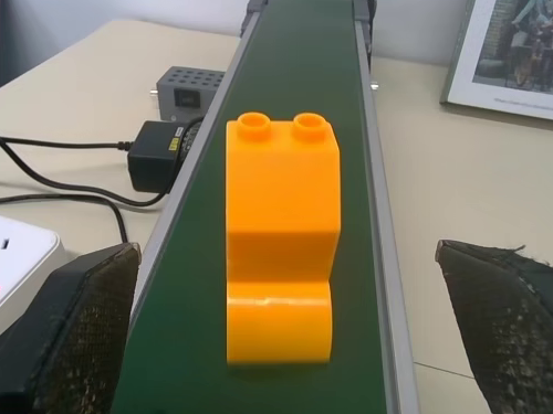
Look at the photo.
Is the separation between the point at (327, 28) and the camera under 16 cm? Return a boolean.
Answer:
False
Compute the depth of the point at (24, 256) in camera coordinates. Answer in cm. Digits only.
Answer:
22.0
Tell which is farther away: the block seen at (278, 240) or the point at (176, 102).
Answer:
point at (176, 102)
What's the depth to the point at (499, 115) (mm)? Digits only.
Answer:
441
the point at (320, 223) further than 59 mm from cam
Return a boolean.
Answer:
True
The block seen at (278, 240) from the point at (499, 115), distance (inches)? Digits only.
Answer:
16.2
